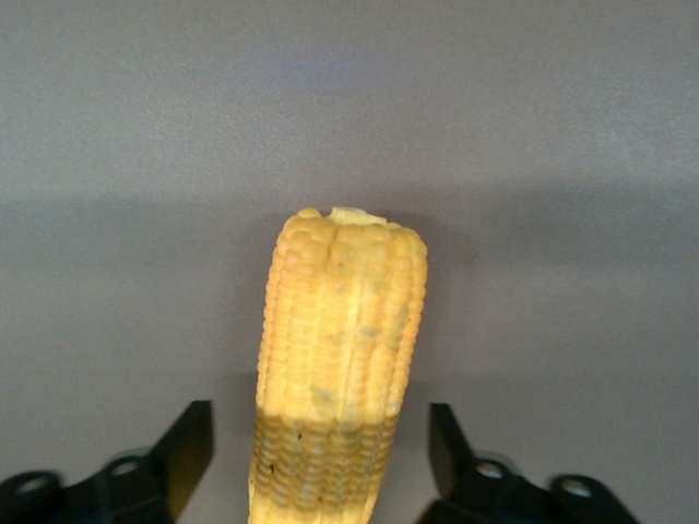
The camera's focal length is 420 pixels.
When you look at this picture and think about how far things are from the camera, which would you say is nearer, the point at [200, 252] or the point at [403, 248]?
The point at [403, 248].
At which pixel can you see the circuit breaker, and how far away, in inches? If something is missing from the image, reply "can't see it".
can't see it
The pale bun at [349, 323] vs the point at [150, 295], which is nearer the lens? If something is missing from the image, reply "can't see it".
can't see it
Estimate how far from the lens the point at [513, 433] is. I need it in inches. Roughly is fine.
7 in.
